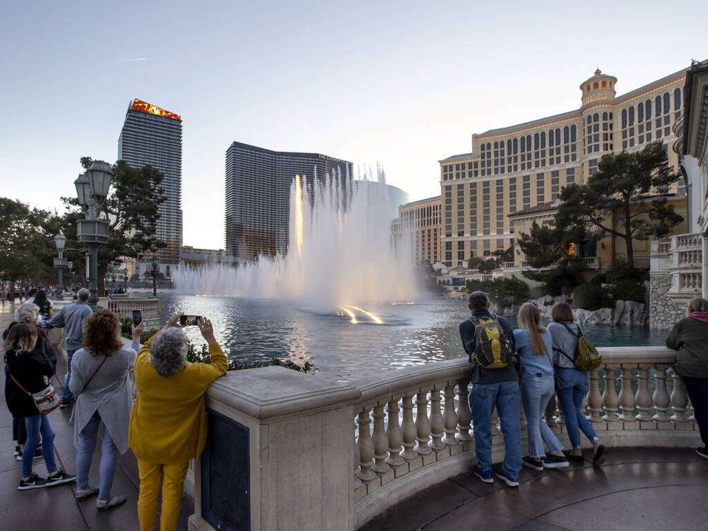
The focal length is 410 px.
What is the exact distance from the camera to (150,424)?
2.92 m

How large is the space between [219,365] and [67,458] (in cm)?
366

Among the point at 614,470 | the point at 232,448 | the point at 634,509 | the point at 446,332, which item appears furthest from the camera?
the point at 446,332

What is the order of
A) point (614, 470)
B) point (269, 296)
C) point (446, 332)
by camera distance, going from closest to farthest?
point (614, 470) → point (446, 332) → point (269, 296)

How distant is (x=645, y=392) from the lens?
4812mm

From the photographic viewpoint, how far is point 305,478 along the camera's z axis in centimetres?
248

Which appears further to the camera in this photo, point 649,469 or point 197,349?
point 197,349

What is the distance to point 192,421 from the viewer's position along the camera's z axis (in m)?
2.87

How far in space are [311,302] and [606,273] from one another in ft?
95.6

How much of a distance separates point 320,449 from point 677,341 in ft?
14.3

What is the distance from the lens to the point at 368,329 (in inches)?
914

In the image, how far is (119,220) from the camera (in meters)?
35.5

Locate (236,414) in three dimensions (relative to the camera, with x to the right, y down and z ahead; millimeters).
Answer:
(-730, 925, 2571)

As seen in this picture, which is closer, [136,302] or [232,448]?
[232,448]

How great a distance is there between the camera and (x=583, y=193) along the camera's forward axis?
39903 mm

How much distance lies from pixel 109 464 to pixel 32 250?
58195 millimetres

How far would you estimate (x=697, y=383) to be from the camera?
14.1 ft

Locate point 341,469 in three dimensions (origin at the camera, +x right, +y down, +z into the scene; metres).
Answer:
(-0.08, 1.32, 2.64)

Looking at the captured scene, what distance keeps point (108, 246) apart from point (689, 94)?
40090 millimetres

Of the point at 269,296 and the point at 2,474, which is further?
the point at 269,296

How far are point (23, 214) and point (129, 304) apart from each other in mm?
37549

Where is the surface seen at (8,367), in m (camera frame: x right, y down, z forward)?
(-3.43, 1.01, 4.21)

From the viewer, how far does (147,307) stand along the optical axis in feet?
84.0
